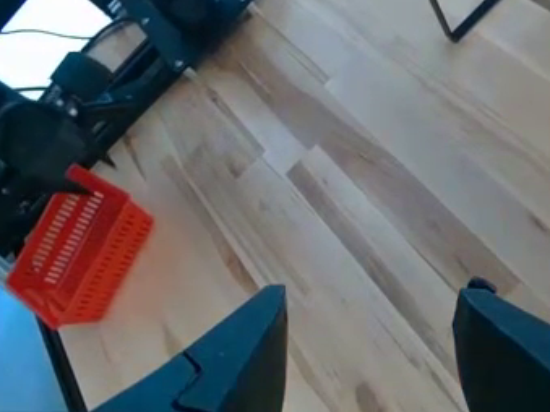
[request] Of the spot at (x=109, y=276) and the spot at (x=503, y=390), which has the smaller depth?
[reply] The spot at (x=503, y=390).
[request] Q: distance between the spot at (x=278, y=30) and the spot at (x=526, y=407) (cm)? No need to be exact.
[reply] 57 centimetres.
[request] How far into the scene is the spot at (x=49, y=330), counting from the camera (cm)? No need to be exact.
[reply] 62 centimetres.
